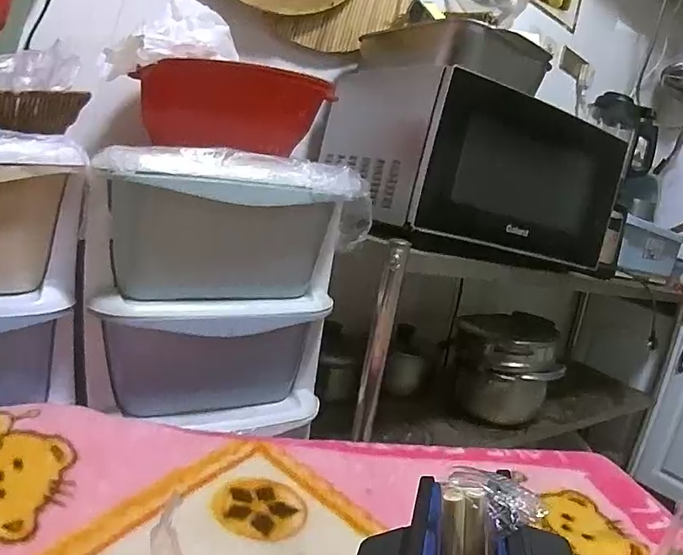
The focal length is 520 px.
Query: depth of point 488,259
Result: 32.2 inches
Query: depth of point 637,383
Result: 58.3 inches
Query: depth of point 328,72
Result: 39.3 inches
